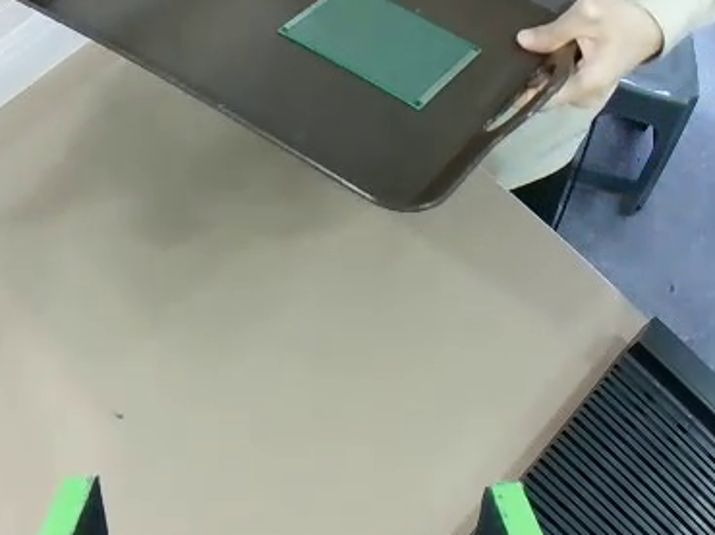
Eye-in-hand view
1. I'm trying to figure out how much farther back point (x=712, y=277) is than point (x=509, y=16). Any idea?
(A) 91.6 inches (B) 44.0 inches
(B) 44.0 inches
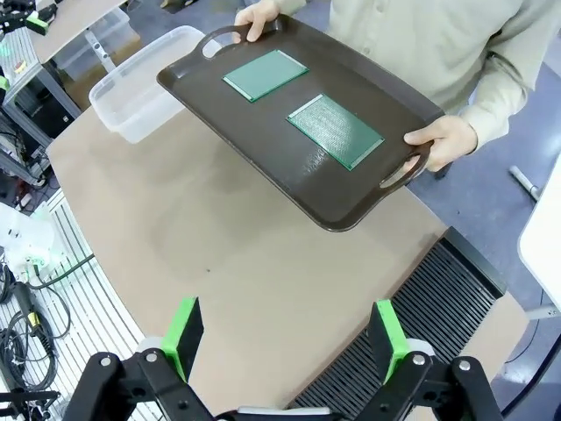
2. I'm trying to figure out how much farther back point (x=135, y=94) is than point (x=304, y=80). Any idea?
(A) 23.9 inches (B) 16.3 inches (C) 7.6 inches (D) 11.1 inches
(D) 11.1 inches
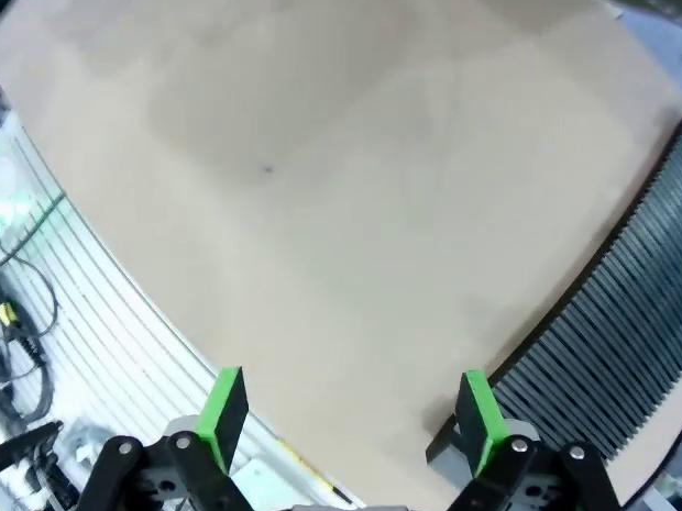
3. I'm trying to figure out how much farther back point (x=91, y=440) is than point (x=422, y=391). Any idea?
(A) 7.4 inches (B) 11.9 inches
(A) 7.4 inches
